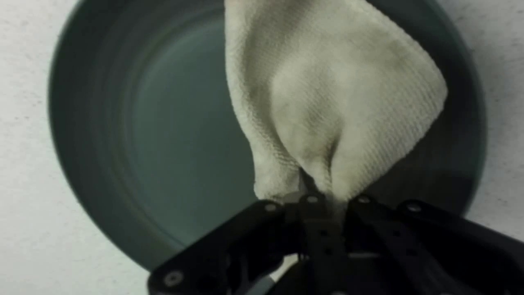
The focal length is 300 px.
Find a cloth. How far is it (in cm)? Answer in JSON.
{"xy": [319, 90], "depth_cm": 15.3}
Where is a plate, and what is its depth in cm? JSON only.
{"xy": [184, 123], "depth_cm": 20.6}
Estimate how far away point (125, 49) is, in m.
0.187
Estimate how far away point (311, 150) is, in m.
0.153
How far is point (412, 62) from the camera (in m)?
0.135
